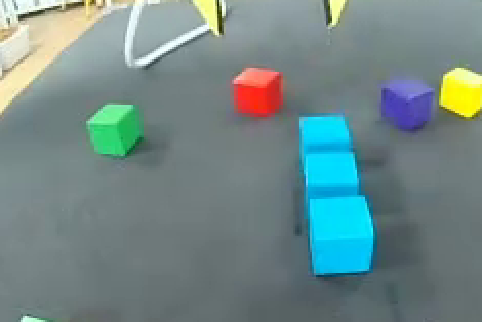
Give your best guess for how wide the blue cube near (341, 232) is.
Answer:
approximately 3.2 cm
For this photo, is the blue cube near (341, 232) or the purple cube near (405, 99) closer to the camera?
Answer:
the blue cube
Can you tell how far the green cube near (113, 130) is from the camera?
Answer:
approximately 31.3 cm
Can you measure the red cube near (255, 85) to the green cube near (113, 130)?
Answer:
approximately 11.8 cm
